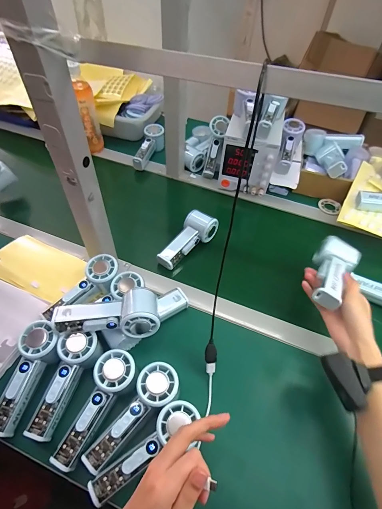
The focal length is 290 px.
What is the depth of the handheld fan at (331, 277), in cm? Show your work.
Edge pixels: (343, 241), (317, 304)
True span ≈ 11.6 cm
Apparent span = √((343 - 317)² + (304 - 241)²) = 68 px
Distance from the camera = focal length · true span / apparent span = 290 · 11.6 / 68 = 49.5 cm
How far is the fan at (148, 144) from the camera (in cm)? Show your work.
Edge pixels: (158, 123), (140, 171)
True span ≈ 14.3 cm
Apparent span = √((158 - 140)² + (171 - 123)²) = 51 px
Distance from the camera = focal length · true span / apparent span = 290 · 14.3 / 51 = 81.3 cm
